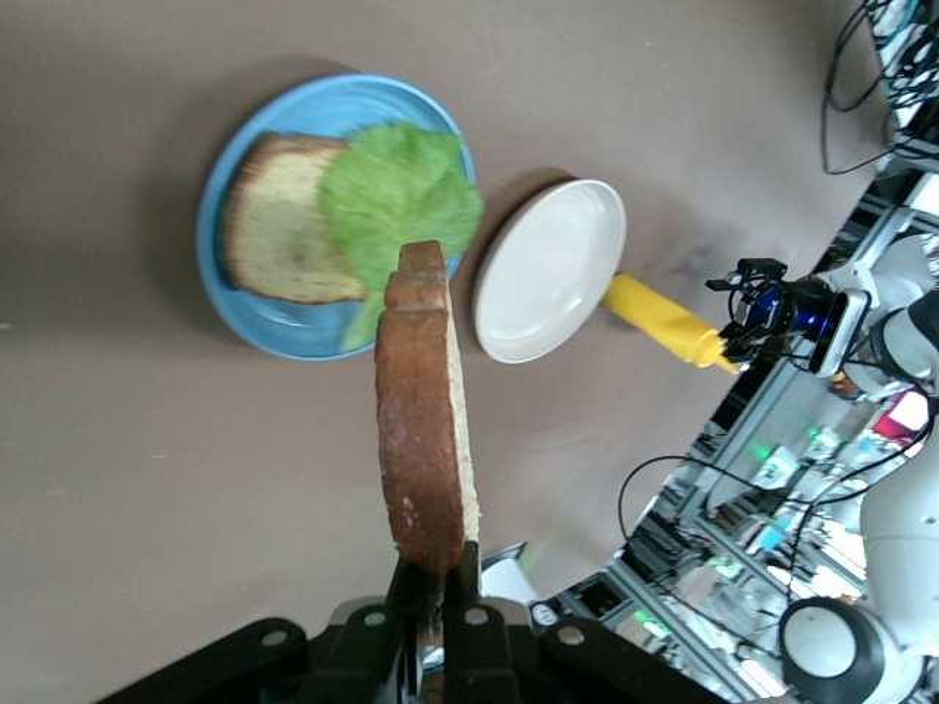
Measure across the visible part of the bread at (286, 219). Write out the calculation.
Real size ≈ 11.2 cm
Edges: (274, 134), (299, 302)
Size in pixels = √((299 - 274)² + (302 - 134)²) = 170 px
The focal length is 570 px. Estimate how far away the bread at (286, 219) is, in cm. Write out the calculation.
Distance from the camera = focal length × real size / size in pixels = 570 × 11.2 / 170 = 37.6 cm
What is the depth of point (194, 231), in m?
0.338
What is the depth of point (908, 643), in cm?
65.4
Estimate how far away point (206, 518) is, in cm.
47.2
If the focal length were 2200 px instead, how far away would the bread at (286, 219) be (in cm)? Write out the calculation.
Distance from the camera = focal length × real size / size in pixels = 2200 × 11.2 / 170 = 144.9 cm
